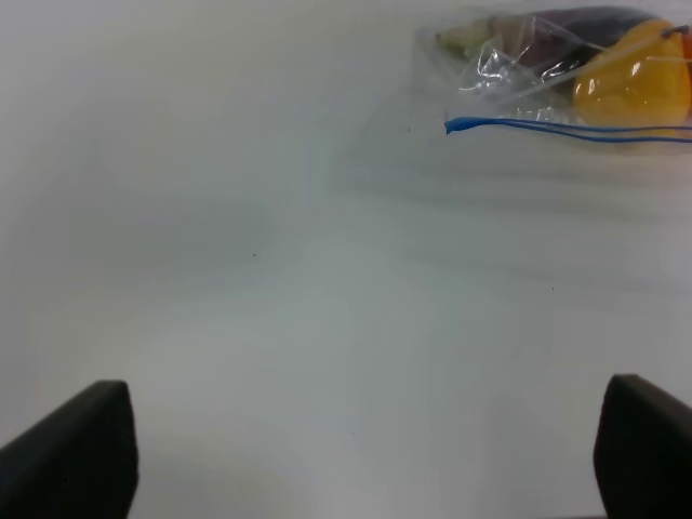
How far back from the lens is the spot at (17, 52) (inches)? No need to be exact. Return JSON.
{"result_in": 17}
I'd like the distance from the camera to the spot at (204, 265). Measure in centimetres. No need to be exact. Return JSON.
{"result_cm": 34}
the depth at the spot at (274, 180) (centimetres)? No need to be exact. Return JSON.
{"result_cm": 37}
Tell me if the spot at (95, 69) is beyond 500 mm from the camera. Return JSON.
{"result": false}
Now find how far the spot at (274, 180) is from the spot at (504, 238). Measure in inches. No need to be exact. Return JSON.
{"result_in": 5}
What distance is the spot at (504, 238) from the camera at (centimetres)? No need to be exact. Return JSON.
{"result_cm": 35}
